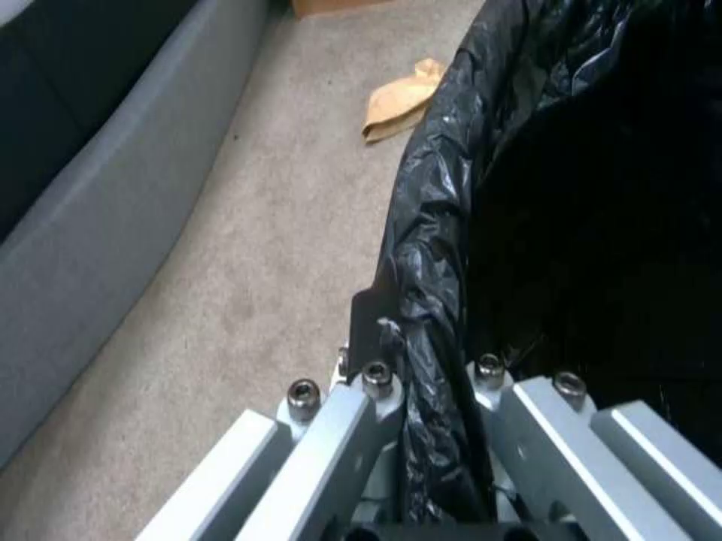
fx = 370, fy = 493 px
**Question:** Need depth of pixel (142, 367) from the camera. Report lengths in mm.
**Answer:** 556 millimetres.

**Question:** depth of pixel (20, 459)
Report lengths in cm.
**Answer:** 52.1 centimetres.

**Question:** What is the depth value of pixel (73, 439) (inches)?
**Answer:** 20.4 inches.

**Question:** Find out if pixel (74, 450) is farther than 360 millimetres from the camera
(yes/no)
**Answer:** Yes.

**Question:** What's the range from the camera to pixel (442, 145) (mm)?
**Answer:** 130 millimetres.

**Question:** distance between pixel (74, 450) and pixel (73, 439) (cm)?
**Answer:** 1.4 centimetres.

